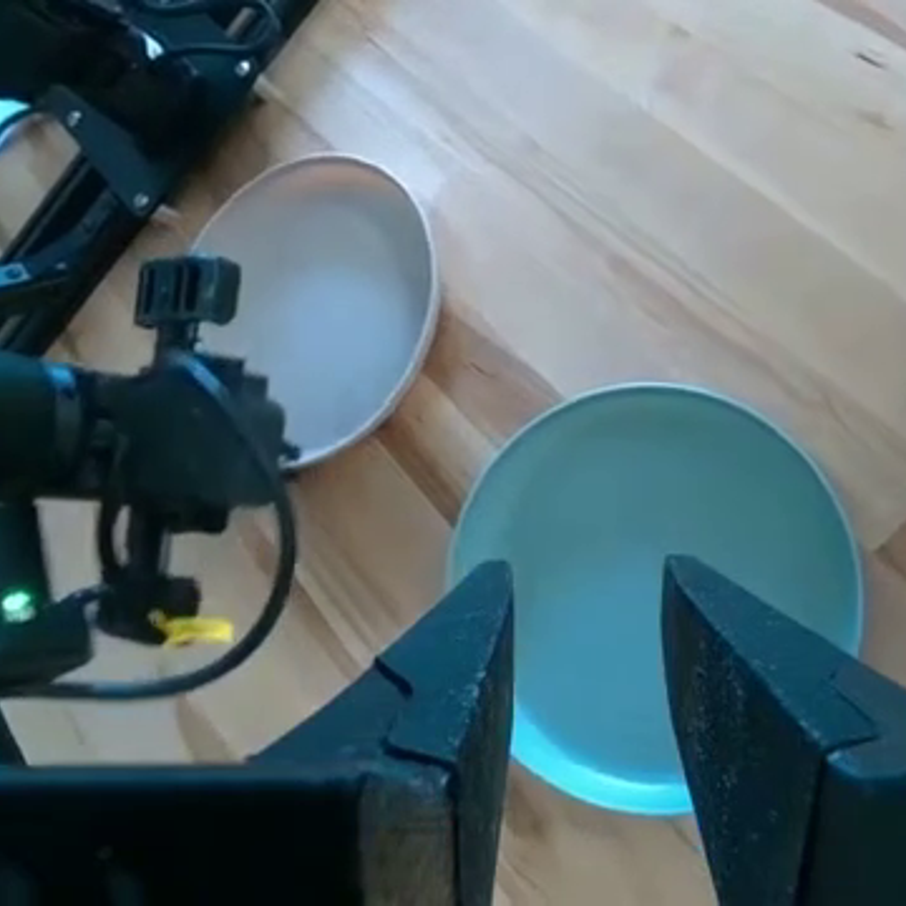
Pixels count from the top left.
The axial distance from the jaws to the plate at [650, 474] is 25.8 cm.
Taken left-right from the claw, the plate at [650, 474] is located 5.3 cm to the right.
